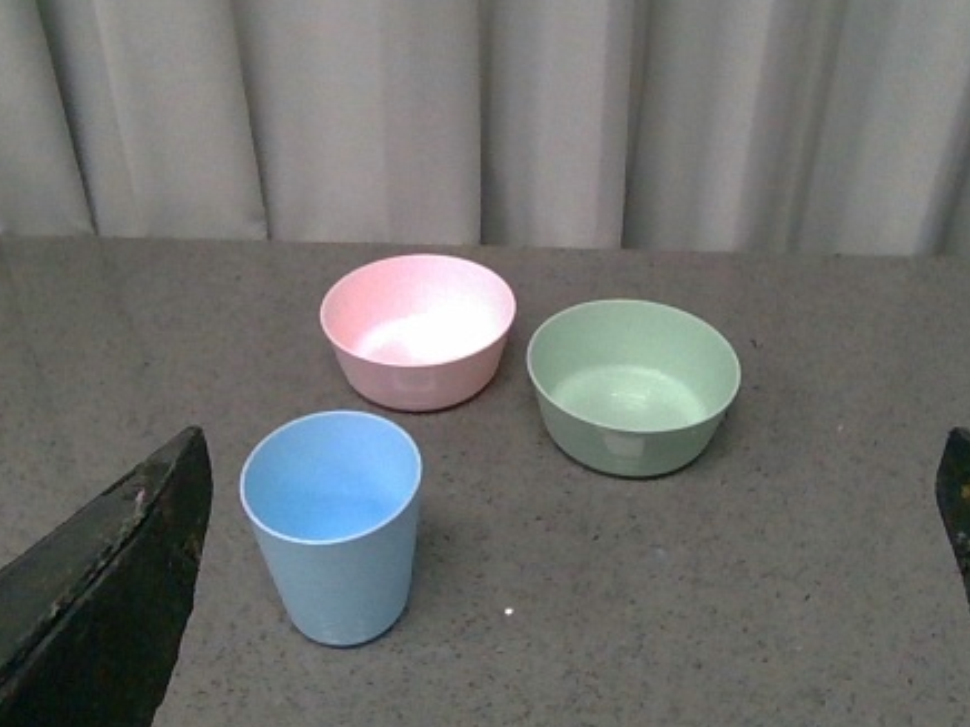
distance from camera to the cup @ (332,481): 41.6 centimeters.
lens-to-pink bowl distance: 59.9 centimeters.
the pink bowl est. width: 11.2 centimeters.
